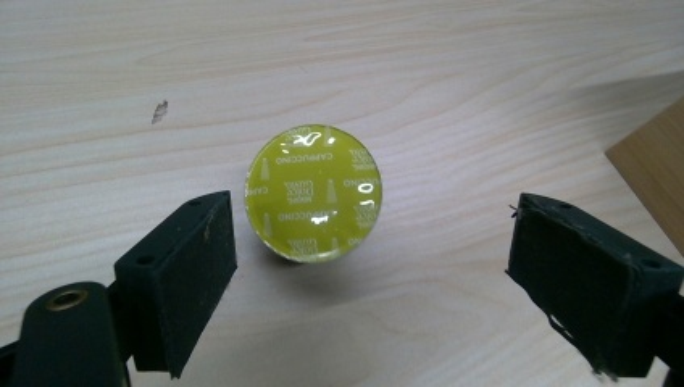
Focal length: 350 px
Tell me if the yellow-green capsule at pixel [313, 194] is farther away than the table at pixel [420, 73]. No.
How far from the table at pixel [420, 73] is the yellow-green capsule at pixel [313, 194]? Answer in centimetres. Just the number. 14.5
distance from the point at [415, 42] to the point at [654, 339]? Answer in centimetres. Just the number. 22.0
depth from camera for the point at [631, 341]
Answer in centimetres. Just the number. 6.5
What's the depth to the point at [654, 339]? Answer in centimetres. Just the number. 6.5
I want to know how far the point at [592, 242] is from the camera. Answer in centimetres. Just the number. 7.1
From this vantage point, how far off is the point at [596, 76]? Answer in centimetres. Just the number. 25.1
